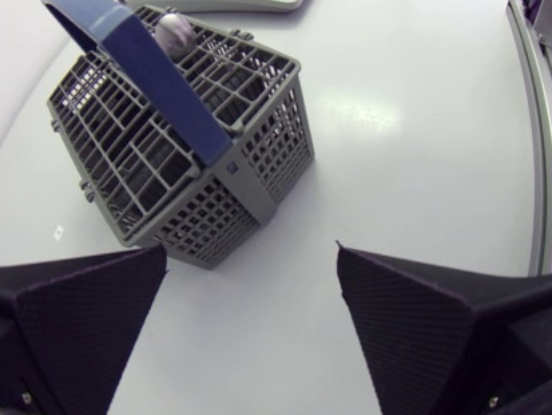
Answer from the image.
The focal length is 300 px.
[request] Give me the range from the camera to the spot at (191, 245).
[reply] 0.207 metres.
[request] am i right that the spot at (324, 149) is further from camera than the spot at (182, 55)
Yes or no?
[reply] Yes.
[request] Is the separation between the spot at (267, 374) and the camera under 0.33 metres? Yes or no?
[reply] Yes.
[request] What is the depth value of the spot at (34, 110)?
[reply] 0.444 metres.
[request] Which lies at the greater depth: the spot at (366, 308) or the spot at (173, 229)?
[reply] The spot at (173, 229).
